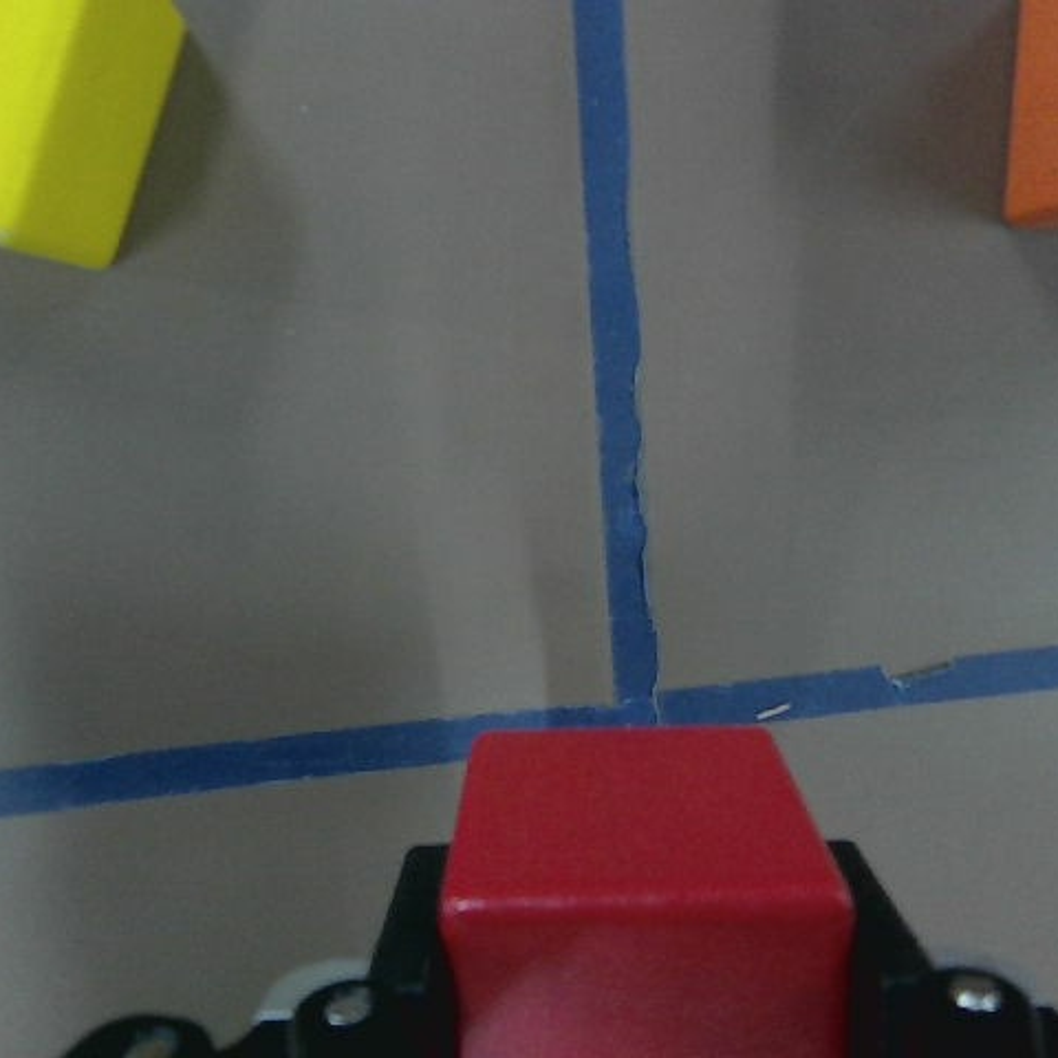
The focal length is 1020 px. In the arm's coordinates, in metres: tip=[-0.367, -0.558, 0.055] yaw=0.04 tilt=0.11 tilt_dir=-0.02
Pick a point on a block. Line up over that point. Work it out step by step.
Block: pixel (640, 862)
Spot straight below the gripper: (627, 899)
Gap right in the picture ≈ -0.001 m
Gap up in the picture ≈ 0.016 m
Picture right, in the arm's axes = (cos(yaw), sin(yaw)) = (cos(0.04), sin(0.04)) = (0.999, 0.040)
Picture up, in the arm's axes = (-sin(yaw), cos(yaw)) = (-0.040, 0.999)
Move = gap right · picture right + gap up · picture up = -0.001 · (0.999, 0.040) + 0.016 · (-0.040, 0.999) = (-0.002, 0.016) m
Goal = tip + move = (-0.367, -0.558) + (-0.002, 0.016) = (-0.369, -0.542) m
Length of the move = √((-0.002)² + 0.016²) = 0.016 m
Lined up already (within 0.02 m)? 0.016 < 0.02, so yes
